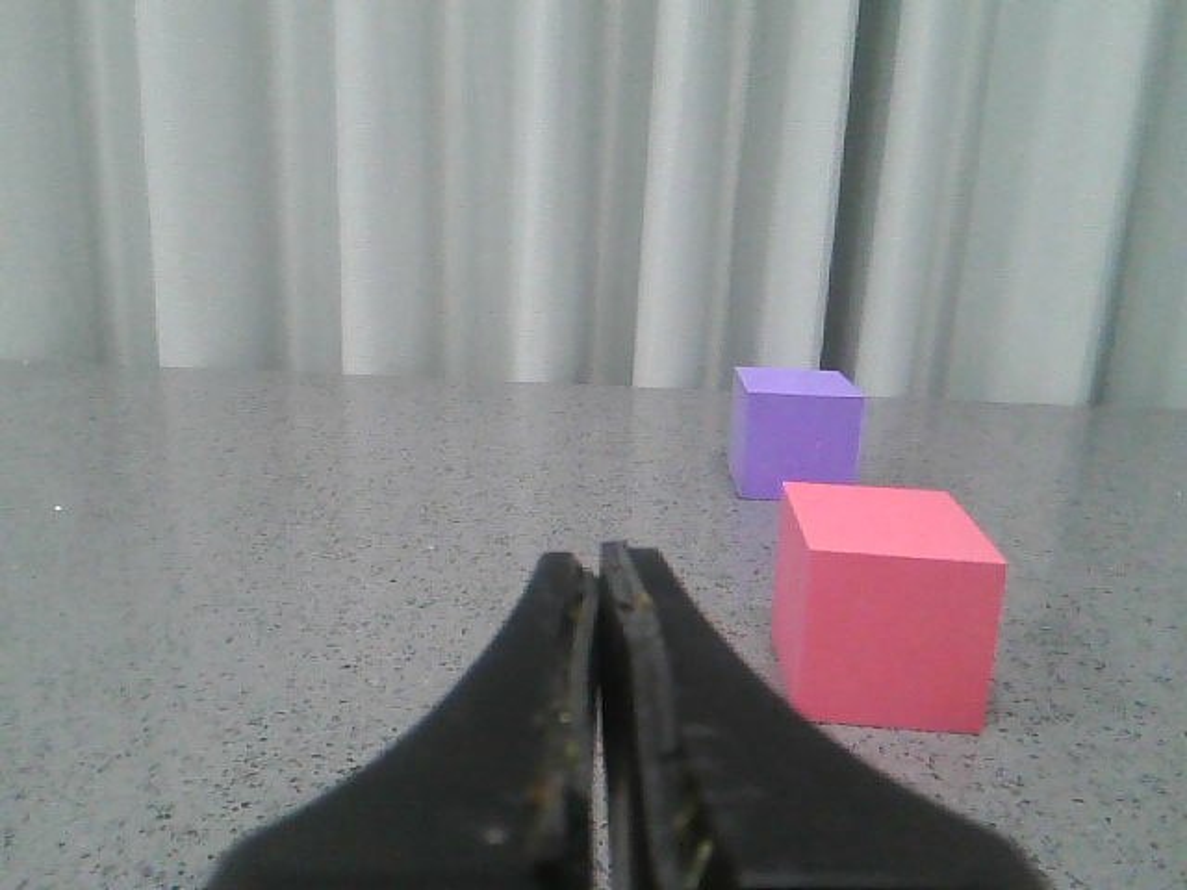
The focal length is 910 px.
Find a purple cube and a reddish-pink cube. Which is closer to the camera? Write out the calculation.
Purple cube: at (798, 416), depth ≈ 47.7 cm
Reddish-pink cube: at (887, 573), depth ≈ 28.3 cm
Compare the depths: 28.3 < 47.7
Closer: reddish-pink cube
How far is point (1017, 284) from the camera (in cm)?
71.3
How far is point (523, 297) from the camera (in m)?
0.710
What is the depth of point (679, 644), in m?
0.091
